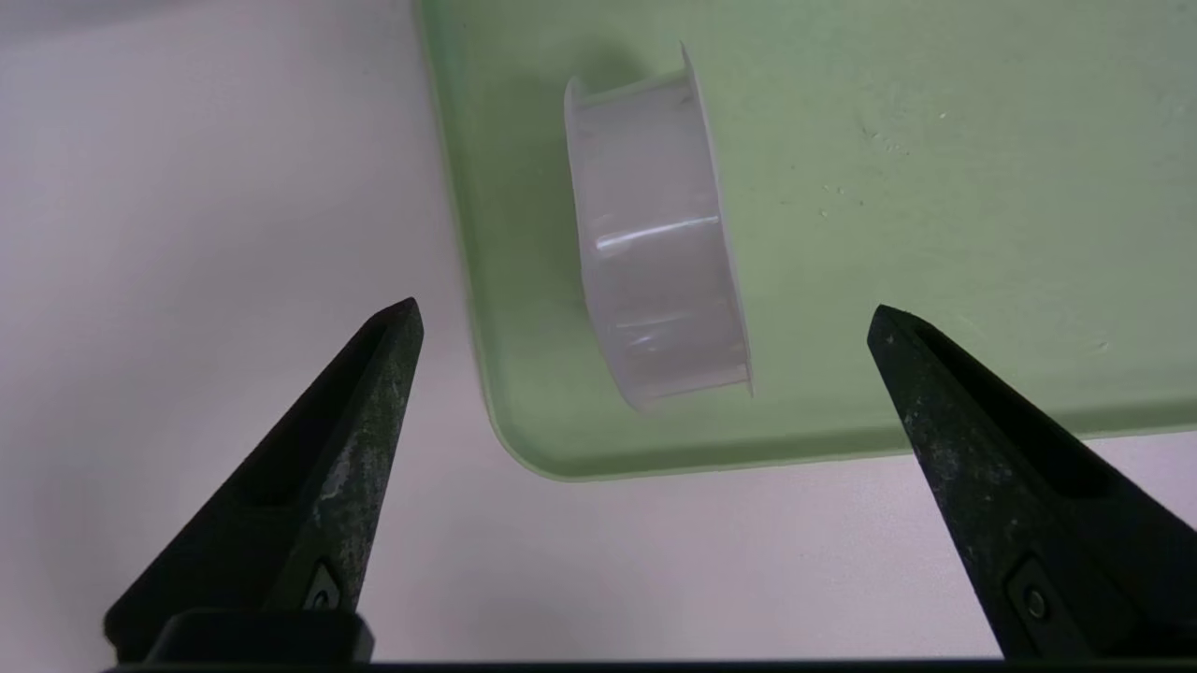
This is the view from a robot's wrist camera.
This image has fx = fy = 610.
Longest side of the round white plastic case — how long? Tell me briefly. 3.2 inches or so.
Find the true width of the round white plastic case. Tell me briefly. It measures about 1.3 inches.
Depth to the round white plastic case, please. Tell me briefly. It's roughly 5.5 inches from the lens.
